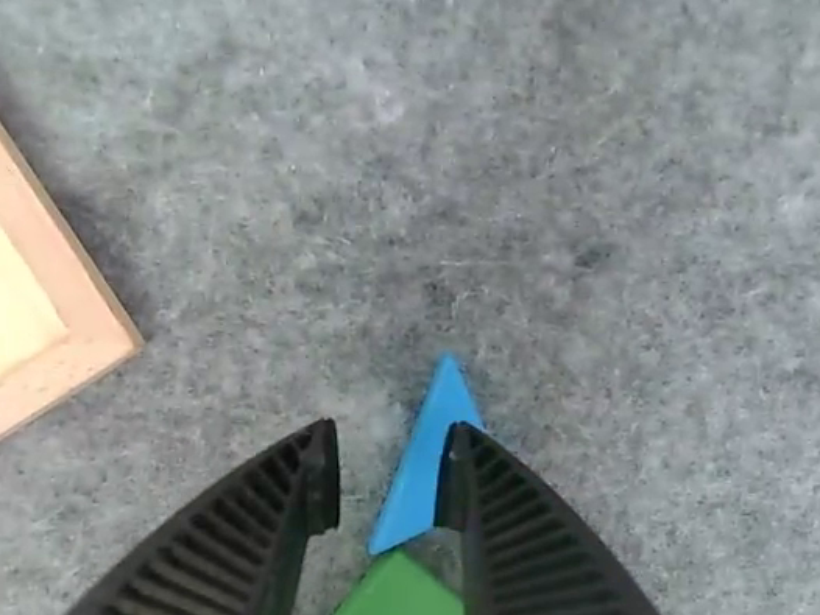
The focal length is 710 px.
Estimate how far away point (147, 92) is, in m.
0.16
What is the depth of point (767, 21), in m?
0.17
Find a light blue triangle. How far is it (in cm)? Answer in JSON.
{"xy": [420, 458], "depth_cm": 15.8}
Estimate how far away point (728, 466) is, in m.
0.17
